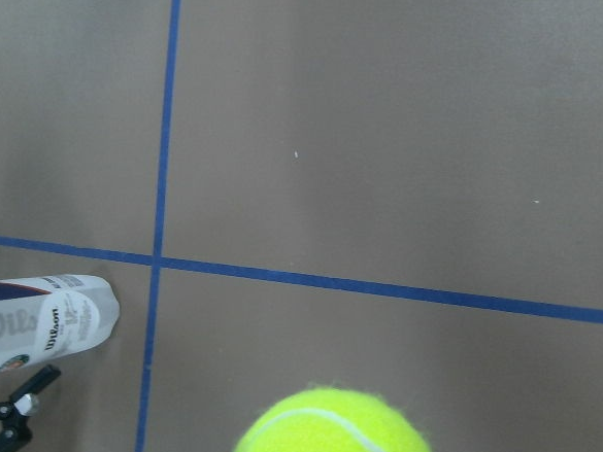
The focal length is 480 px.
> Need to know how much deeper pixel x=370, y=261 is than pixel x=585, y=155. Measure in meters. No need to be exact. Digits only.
0.06
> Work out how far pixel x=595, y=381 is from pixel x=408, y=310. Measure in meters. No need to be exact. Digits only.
0.14
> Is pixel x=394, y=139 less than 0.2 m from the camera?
nope
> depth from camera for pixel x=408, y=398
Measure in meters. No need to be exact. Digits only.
0.40
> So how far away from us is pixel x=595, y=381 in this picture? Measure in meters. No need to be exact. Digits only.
0.35
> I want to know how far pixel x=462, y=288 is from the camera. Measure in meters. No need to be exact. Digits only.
0.38
